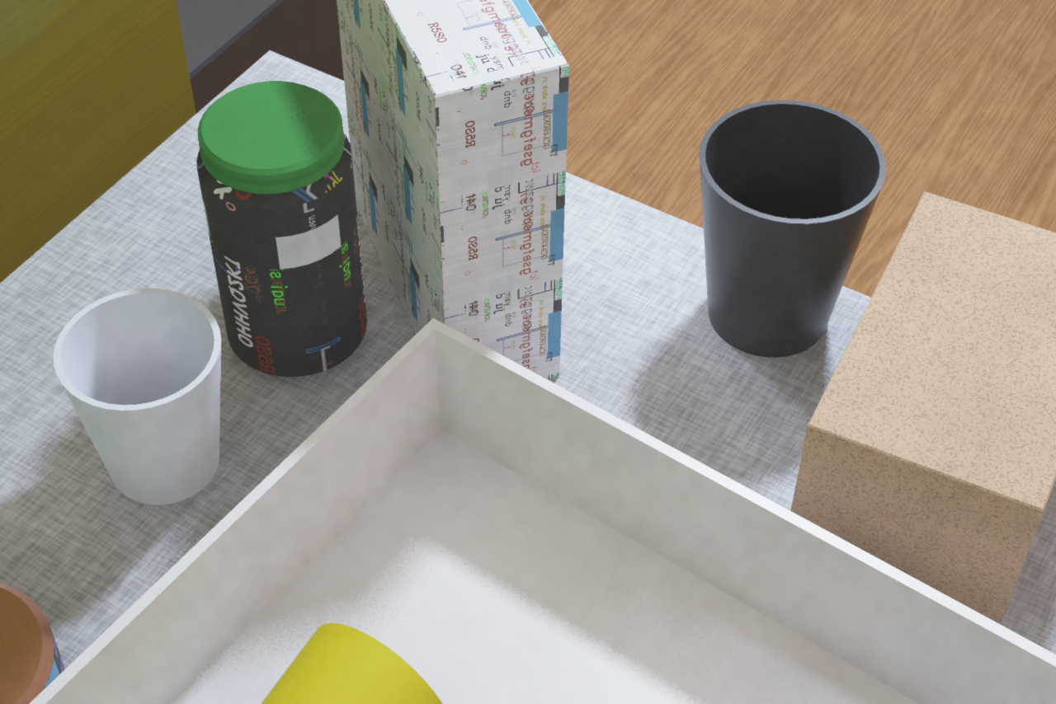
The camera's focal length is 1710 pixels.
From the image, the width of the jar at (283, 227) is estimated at 6.9cm.
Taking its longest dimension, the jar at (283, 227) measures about 14.8cm.
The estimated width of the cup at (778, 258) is 7.9cm.
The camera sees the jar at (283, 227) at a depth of 77.9cm.
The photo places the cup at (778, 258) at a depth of 80.8cm.
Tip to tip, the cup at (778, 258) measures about 12.6cm.
